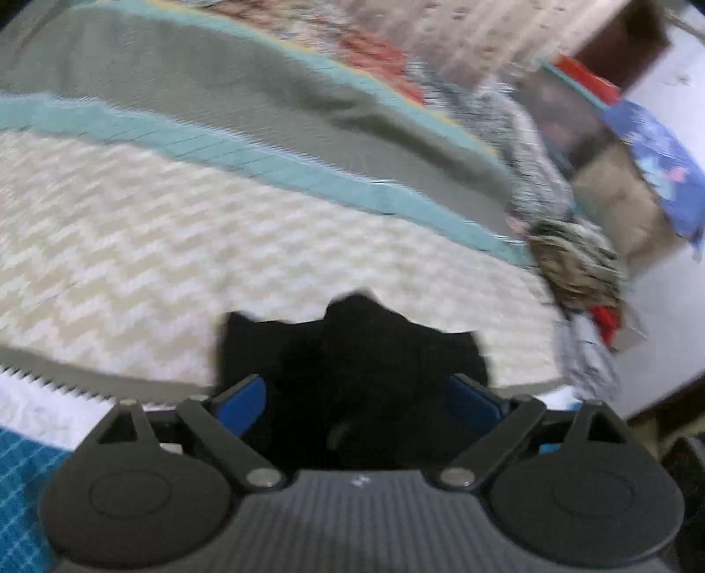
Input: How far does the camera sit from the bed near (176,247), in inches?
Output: Along the camera's viewing axis, the bed near (176,247) is 9.3 in out.
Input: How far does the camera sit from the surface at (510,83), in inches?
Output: Along the camera's viewing axis, the surface at (510,83) is 44.7 in out.
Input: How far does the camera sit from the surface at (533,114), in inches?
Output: Along the camera's viewing axis, the surface at (533,114) is 42.0 in out.
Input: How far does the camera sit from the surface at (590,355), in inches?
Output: Along the camera's viewing axis, the surface at (590,355) is 20.2 in out.
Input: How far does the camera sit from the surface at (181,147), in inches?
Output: Along the camera's viewing axis, the surface at (181,147) is 11.6 in out.
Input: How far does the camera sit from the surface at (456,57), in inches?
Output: Along the camera's viewing axis, the surface at (456,57) is 42.0 in out.
